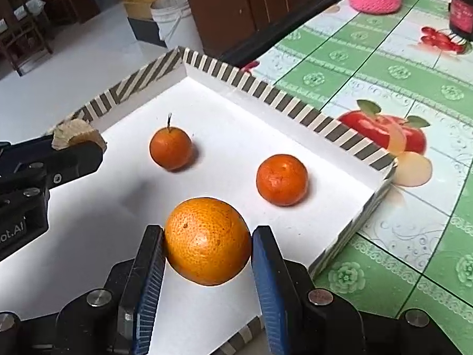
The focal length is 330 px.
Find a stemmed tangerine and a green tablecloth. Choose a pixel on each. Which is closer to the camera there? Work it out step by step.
Stemmed tangerine: pixel (170, 148), depth ≈ 23.1 cm
Green tablecloth: pixel (459, 158), depth ≈ 18.8 cm
Comparison: 18.8 < 23.1
Closer: green tablecloth
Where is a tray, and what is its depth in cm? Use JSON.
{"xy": [311, 110], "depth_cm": 21.0}
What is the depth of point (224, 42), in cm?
164.5
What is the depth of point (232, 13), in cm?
145.2
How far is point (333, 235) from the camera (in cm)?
18.2
